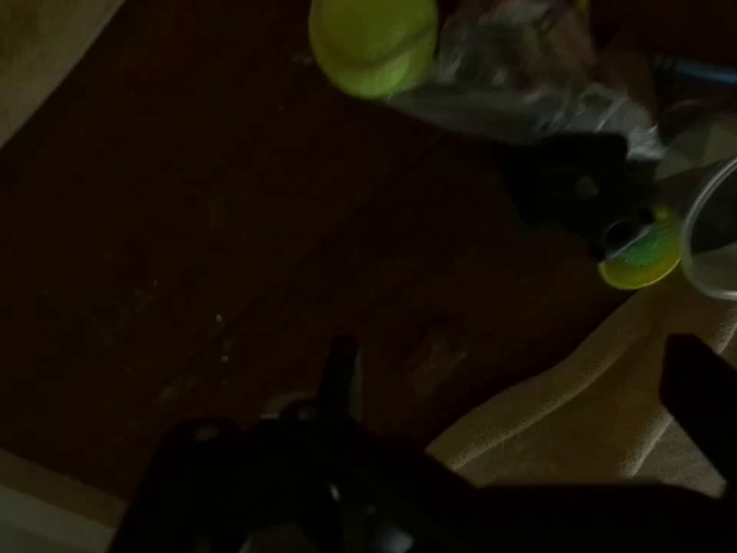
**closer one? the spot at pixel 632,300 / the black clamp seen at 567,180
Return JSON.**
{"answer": "black clamp seen at 567,180"}

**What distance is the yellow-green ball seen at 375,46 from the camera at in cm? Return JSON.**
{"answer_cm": 26.2}

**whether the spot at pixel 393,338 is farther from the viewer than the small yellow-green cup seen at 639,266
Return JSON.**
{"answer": true}

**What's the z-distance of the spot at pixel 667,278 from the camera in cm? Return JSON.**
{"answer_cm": 40.7}

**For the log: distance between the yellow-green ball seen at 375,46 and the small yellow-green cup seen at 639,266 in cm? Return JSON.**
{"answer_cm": 23.2}

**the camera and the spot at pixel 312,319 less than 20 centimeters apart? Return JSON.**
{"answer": false}

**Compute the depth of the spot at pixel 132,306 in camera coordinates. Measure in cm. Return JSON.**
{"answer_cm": 41.5}

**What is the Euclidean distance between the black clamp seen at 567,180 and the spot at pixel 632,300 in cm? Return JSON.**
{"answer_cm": 18.7}

